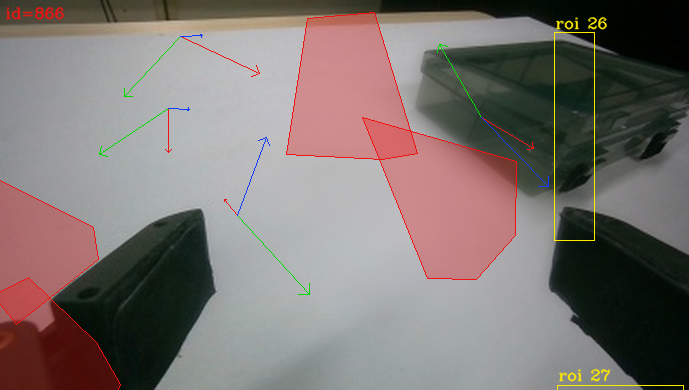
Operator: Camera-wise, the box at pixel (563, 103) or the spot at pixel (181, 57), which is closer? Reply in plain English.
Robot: Of the box at pixel (563, 103) and the spot at pixel (181, 57), the lower depth value goes to the box at pixel (563, 103).
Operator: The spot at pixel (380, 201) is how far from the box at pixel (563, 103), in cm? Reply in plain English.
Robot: Measured in 3D, the distance from the box at pixel (563, 103) to the spot at pixel (380, 201) is 12 cm.
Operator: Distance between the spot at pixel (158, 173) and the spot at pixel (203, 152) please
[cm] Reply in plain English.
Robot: The spot at pixel (158, 173) and the spot at pixel (203, 152) sit about 3 cm from each other.
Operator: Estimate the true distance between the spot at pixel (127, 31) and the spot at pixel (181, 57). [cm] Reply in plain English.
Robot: The distance separating the spot at pixel (127, 31) and the spot at pixel (181, 57) is roughly 13 cm.
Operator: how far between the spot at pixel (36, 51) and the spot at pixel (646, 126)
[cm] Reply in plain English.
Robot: The straight-line distance between the spot at pixel (36, 51) and the spot at pixel (646, 126) is 47 cm.
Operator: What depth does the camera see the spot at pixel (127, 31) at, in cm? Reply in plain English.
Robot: The spot at pixel (127, 31) appears at a camera distance of 39 cm.
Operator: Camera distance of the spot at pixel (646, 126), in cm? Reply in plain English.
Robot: In camera coordinates, the spot at pixel (646, 126) has a depth of 28 cm.
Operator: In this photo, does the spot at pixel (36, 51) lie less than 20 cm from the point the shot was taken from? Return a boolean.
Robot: false
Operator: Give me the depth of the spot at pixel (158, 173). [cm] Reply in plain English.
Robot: The spot at pixel (158, 173) is at a depth of 21 cm.
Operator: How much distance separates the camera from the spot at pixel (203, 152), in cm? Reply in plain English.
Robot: Seen from the camera, the spot at pixel (203, 152) lies at a depth of 23 cm.
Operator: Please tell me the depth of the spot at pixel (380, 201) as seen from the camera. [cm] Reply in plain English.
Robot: Looking through the camera, the spot at pixel (380, 201) is about 22 cm away.
